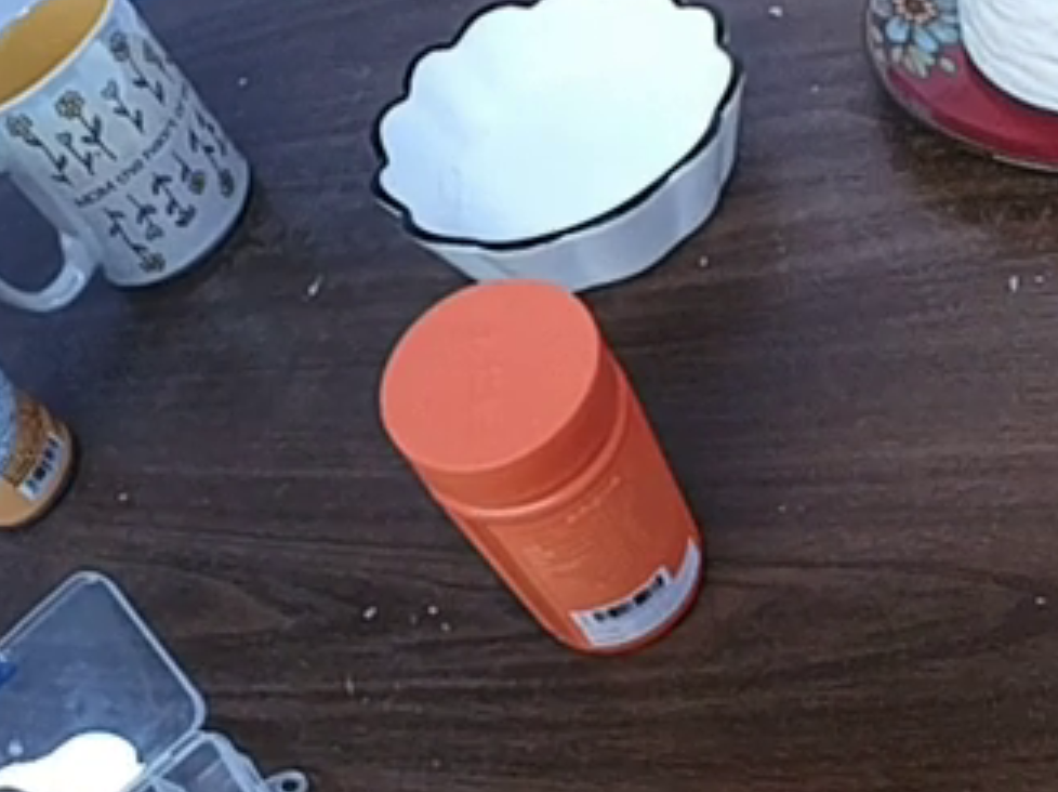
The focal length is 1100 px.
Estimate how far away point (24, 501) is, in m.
0.428
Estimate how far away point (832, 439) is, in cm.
31.0
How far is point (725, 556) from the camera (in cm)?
30.4
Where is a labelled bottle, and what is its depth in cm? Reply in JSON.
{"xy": [520, 423], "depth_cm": 22.8}
